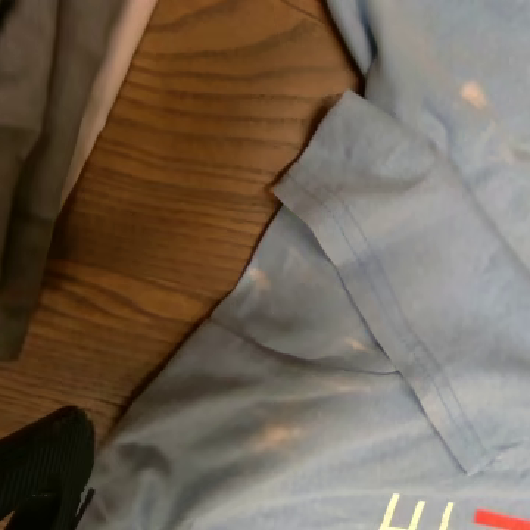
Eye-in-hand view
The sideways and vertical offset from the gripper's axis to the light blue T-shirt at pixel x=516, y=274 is 9.0 cm right and 2.8 cm down.
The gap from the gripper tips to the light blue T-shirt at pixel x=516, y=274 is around 15.6 cm.
